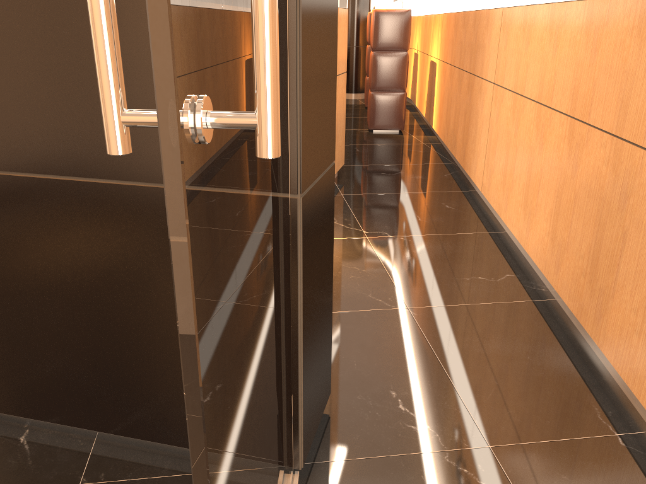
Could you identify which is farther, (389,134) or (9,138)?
(389,134)

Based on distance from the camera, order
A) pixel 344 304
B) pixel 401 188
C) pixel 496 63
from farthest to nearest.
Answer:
pixel 401 188 → pixel 496 63 → pixel 344 304

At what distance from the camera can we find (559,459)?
1851mm

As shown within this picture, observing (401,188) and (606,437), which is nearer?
(606,437)

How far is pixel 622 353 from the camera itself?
2.10 m

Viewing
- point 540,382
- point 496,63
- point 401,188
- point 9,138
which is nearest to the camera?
point 9,138

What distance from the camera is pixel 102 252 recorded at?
63.2 inches

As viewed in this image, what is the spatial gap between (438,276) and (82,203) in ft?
6.92

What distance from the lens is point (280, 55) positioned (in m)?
1.14

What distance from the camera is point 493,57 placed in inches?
164

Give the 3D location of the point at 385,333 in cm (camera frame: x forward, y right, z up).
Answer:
(259, 29, -42)

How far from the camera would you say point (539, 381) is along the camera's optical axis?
225 centimetres

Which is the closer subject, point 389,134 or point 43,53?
point 43,53

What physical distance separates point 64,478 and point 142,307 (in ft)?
2.06

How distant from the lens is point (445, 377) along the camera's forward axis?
2.28m

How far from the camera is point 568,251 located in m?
2.64

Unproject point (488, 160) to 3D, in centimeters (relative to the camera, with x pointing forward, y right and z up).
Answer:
(421, 125, 61)

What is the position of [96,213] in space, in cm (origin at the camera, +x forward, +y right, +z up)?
(156, -63, 8)

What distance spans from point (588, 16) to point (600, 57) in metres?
0.26

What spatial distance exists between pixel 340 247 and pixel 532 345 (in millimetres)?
1415

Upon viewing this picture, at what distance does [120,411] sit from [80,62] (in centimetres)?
109

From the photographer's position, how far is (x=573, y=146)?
8.61 feet

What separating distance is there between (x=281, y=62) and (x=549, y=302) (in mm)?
2256
